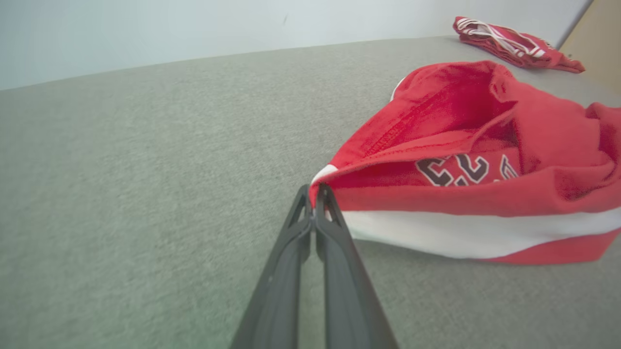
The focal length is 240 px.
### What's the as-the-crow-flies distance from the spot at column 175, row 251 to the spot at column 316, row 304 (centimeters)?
8.2

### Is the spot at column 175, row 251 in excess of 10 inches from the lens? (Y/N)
N.

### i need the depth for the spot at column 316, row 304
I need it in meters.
0.120

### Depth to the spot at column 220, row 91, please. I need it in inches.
9.1

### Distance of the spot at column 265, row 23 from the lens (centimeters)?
46.9

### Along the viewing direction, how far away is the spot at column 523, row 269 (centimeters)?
14.6

